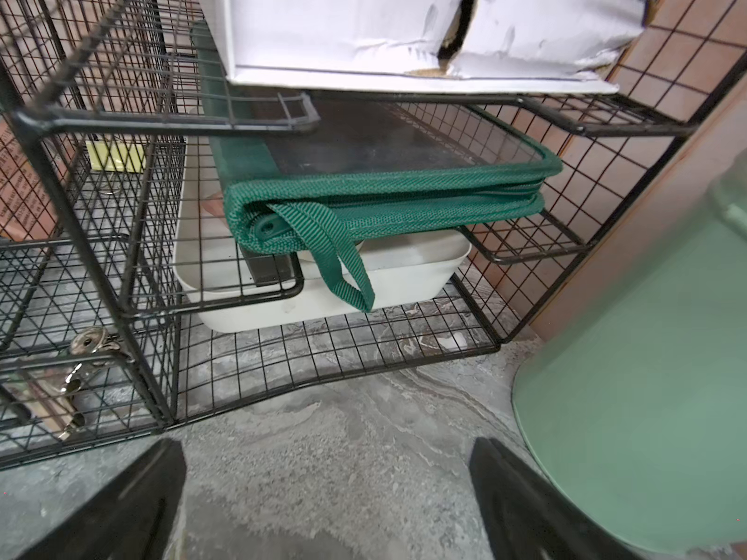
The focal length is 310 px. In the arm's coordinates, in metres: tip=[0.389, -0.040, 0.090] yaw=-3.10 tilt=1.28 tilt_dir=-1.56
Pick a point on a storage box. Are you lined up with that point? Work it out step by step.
Storage box: at (364, 45)
Spot straight below the gripper: (321, 522)
Offset right in the picture ≈ 0.002 m
Offset up in the picture ≈ 0.085 m
Picture right, in the arm's axes = (cos(yaw), sin(yaw)) = (cos(-3.10), sin(-3.10)) = (-0.999, -0.042)
Picture up, in the arm's axes = (-sin(yaw), cos(yaw)) = (0.042, -0.999)
Move = offset right × picture right + offset up × picture up = 0.002 × (-0.999, -0.042) + 0.085 × (0.042, -0.999) = (0.002, -0.085) m
Target = tip + move = (0.389, -0.040) + (0.002, -0.085) = (0.391, -0.125) m
Length of the move = √(0.002² + (-0.085)²) = 0.085 m
Lined up (within 0.02 m)? 0.085 ≥ 0.02, so no
